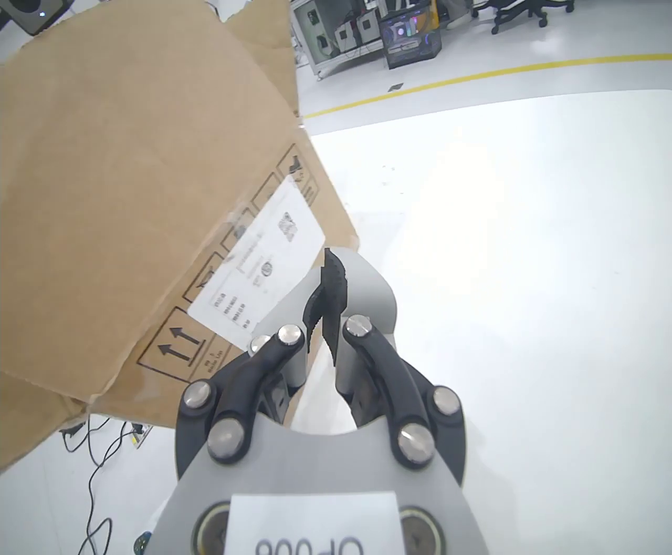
Input: Is point <464, 34> or point <344, 65> the nearer one?
Output: point <464, 34>
Input: Is point <135, 397> or point <391, 223> the nearer one?
Output: point <135, 397>
Input: Is point <365, 227> or point <298, 239> the nearer one?
Output: point <298, 239>
Input: please estimate depth for point <468, 300>
Give it in inches. No need to be exact. Number only.
Output: 9
Input: Determine the distance from point <344, 65> to point <298, 239>. Give it in inches. No need to be exact. Number only.
Output: 156
